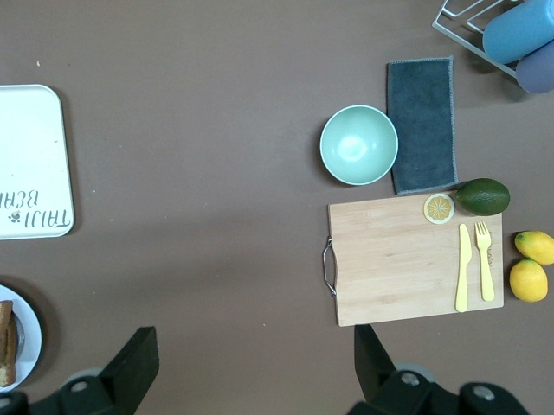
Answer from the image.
> How far do you reckon the surface at (420, 202) is from the surface at (257, 290)?
~0.346 m
> Taking depth into account, what's the distance between the cutting board near (395, 264) and the surface at (379, 86)?
~0.328 m
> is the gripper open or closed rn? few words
Open, jaws wide apart
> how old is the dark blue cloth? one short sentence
I can't tell the cloth's age from a photo.
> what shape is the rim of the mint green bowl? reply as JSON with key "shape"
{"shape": "round"}
> I need the actual distance from the surface at (127, 63) to the surface at (402, 67), not the on-screen one.
~0.486 m
